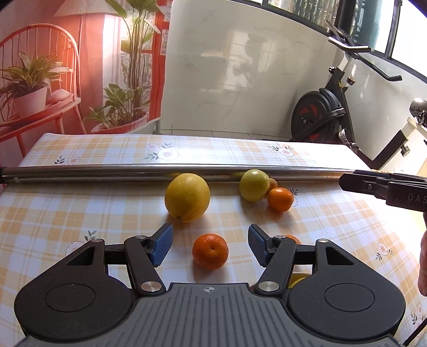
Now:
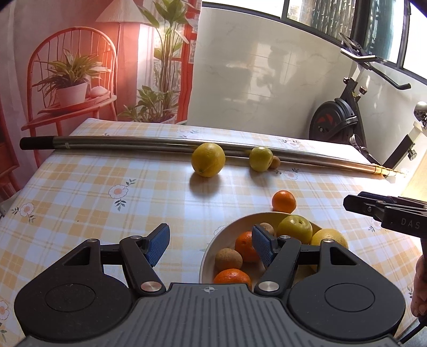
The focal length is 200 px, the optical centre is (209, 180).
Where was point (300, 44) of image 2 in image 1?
[282, 31]
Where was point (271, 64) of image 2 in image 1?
[248, 52]
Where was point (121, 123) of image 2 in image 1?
[80, 139]
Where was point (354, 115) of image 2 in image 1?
[341, 106]
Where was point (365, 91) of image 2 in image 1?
[353, 82]
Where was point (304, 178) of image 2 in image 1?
[305, 201]
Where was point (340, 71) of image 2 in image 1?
[323, 60]
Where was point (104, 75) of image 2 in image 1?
[65, 77]
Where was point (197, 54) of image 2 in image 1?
[169, 45]
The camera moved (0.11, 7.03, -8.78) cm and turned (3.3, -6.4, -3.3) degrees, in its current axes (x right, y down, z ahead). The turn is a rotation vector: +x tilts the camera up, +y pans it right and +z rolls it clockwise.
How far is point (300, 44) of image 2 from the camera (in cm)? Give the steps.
Same point in image 1: (282, 31)
Lens distortion: too large to triangulate
Depth ≈ 111.6 cm
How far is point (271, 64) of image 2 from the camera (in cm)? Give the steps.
Same point in image 1: (248, 52)
Lens distortion: too large to triangulate
Depth ≈ 123.6 cm
